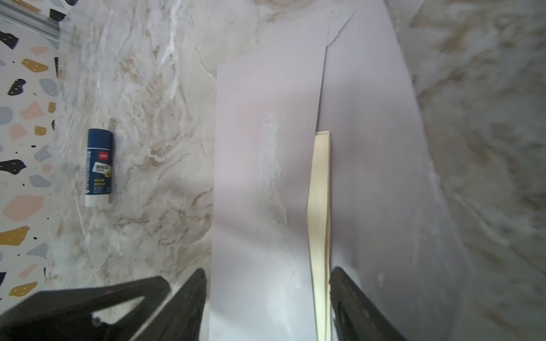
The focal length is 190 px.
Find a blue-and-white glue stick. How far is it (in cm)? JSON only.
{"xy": [99, 136], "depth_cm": 25.9}
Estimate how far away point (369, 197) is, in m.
0.10
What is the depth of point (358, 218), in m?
0.10
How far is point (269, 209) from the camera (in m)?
0.13
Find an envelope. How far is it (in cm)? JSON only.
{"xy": [330, 79], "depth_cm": 11.5}
